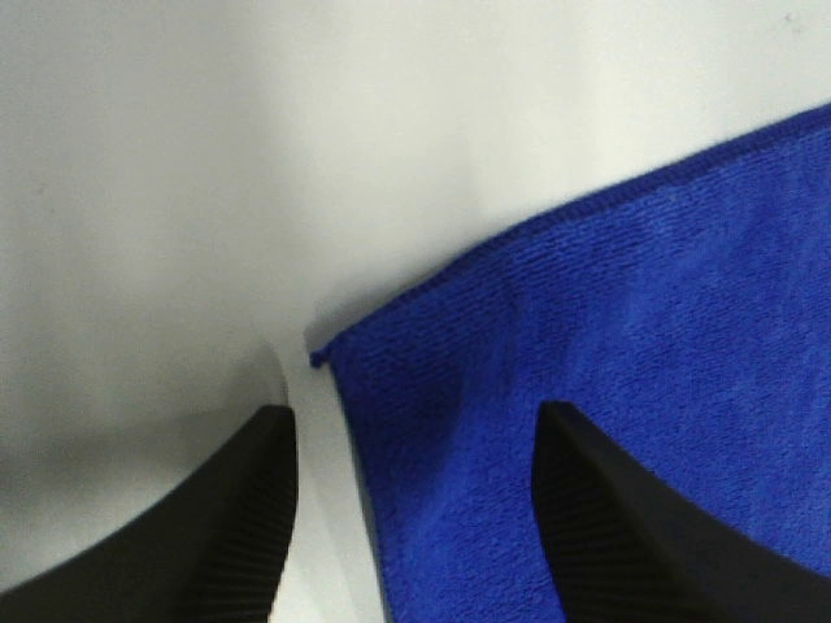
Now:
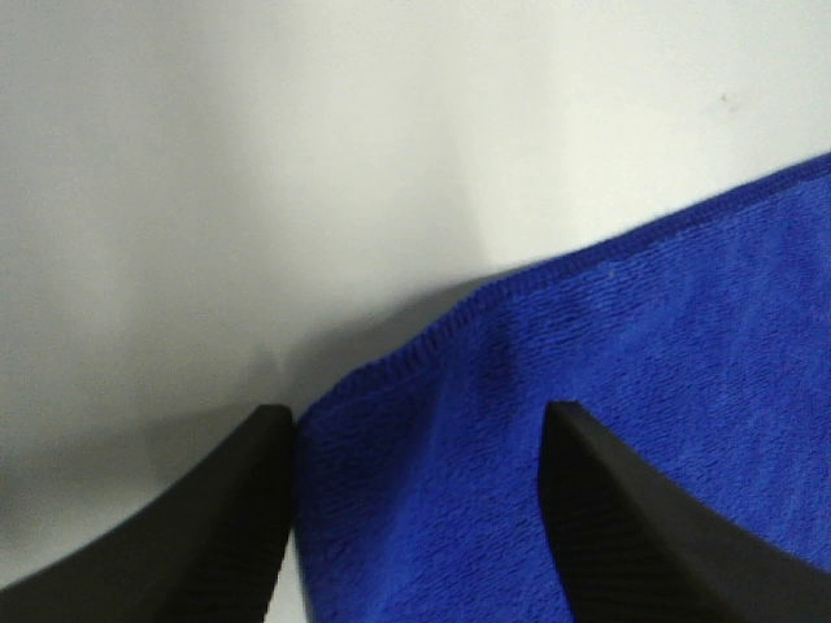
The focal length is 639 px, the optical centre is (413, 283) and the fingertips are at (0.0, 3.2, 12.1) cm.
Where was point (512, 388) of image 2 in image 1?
[573, 312]
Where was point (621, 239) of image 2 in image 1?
[680, 165]
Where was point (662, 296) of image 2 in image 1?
[723, 223]
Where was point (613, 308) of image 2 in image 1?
[675, 233]
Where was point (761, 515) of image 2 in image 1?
[812, 451]
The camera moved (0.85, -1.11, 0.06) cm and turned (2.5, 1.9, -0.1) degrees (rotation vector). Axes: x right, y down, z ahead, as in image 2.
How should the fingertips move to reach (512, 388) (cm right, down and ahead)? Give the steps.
Same point in image 1: (573, 312)
Lens distortion: small
Corrected for the turn = (573, 312) rotated by (-2.5, -1.9, 0.1) degrees = (551, 340)
Shift in y = 340 - 388 = -48 px
Pixels from centre = 340 - 283 = 57 px
Depth = (focal length * move down - pixels from centre * move ahead) / shift = (639 * (-1.11) - 57 * 0.06) / (-48) = (-709.29 - 3.42) / (-48) = -712.71 / (-48) = 14.8 cm
Right of the camera = (x - centre x) * depth / focal length = (512 - 413) * 14.8 / 639 = 2.3 cm
Down from the camera = (y - centre y) * depth / focal length = (388 - 283) * 14.8 / 639 = 2.4 cm
Offset = (right, down, depth) - fingertips = (2.3, 2.4, 14.8) - (0.0, 3.2, 12.1) = (2.3, -0.8, 2.7) cm
Is that point where the fingertips would close? no
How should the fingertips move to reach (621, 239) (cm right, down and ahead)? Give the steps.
Same point in image 1: (680, 165)
Lens distortion: small
Corrected for the turn = (680, 165) rotated by (-2.5, -1.9, 0.1) degrees = (654, 195)
Shift in y = 195 - 239 = -44 px
Pixels from centre = 195 - 283 = -88 px
Depth = (focal length * move down - pixels from centre * move ahead) / shift = (639 * (-1.11) - (-88) * 0.06) / (-44) = (-709.29 - (-5.28)) / (-44) = -704.01 / (-44) = 16.0 cm
Right of the camera = (x - centre x) * depth / focal length = (621 - 413) * 16.0 / 639 = 5.2 cm
Down from the camera = (y - centre y) * depth / focal length = (239 - 283) * 16.0 / 639 = -1.1 cm
Offset = (right, down, depth) - fingertips = (5.2, -1.1, 16.0) - (0.0, 3.2, 12.1) = (5.2, -4.3, 3.9) cm
Is that point where the fingertips would close? no
